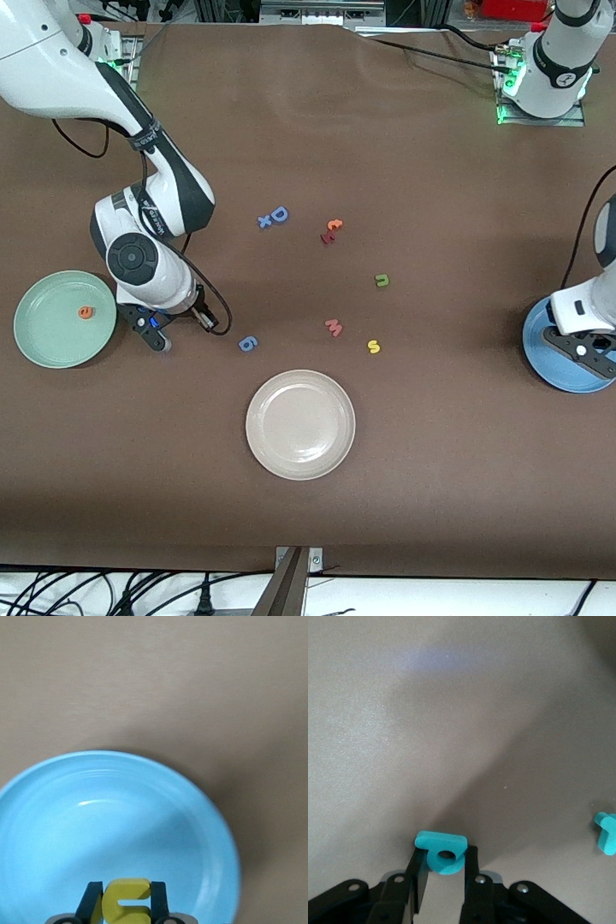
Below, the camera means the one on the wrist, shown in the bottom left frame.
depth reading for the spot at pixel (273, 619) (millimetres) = 219
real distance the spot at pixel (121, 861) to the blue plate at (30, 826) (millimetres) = 76
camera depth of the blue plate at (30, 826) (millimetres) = 237
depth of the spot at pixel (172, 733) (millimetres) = 231
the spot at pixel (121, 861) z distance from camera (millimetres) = 241
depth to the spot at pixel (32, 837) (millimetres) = 239
